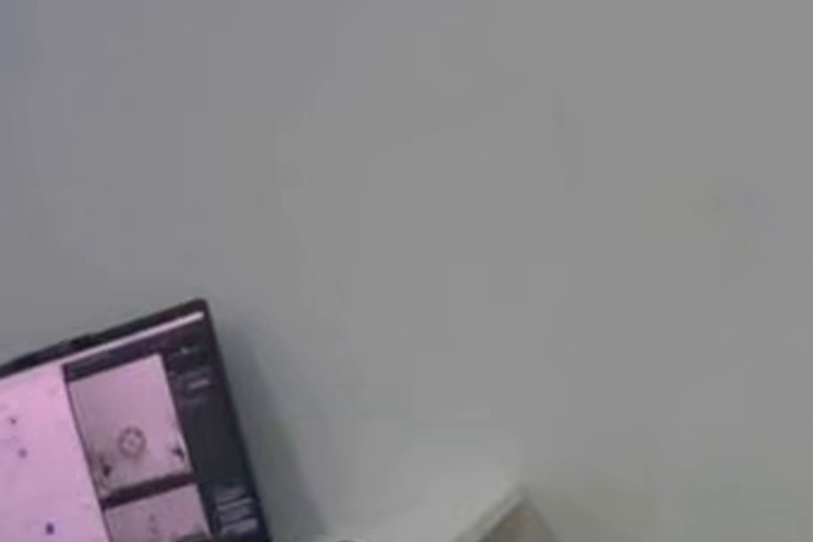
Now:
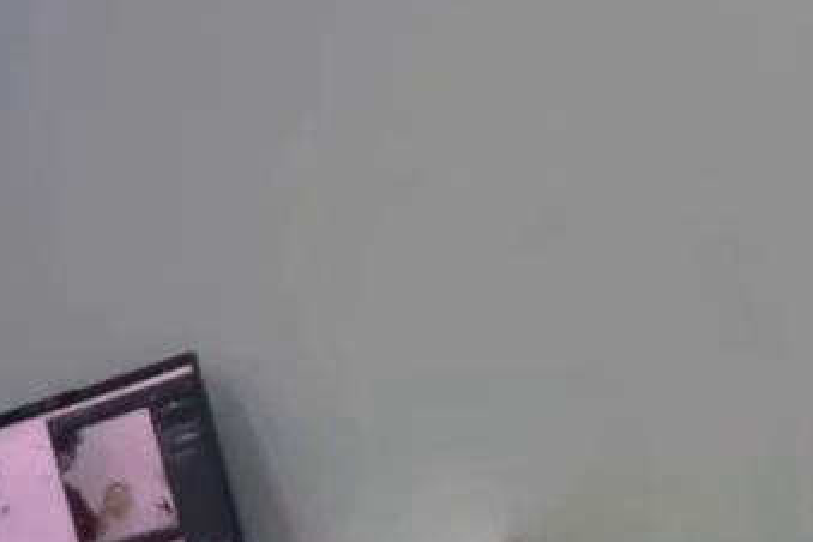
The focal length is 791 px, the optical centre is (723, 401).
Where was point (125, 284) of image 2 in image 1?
[136, 229]
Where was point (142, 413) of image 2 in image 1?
[154, 359]
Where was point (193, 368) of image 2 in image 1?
[204, 314]
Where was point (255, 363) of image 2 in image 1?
[265, 310]
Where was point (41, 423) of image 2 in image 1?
[57, 367]
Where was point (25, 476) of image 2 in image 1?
[41, 420]
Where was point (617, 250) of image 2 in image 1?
[626, 198]
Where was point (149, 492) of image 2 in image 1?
[162, 438]
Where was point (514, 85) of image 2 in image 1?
[523, 28]
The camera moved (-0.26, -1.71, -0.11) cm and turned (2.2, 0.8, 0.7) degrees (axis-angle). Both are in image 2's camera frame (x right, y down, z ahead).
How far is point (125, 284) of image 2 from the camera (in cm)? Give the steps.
Same point in image 1: (136, 229)
Lens distortion: too large to triangulate
Depth ≈ 76.1 cm
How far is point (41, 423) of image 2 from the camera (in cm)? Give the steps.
Same point in image 1: (57, 367)
Lens distortion: too large to triangulate
Depth ≈ 76.0 cm
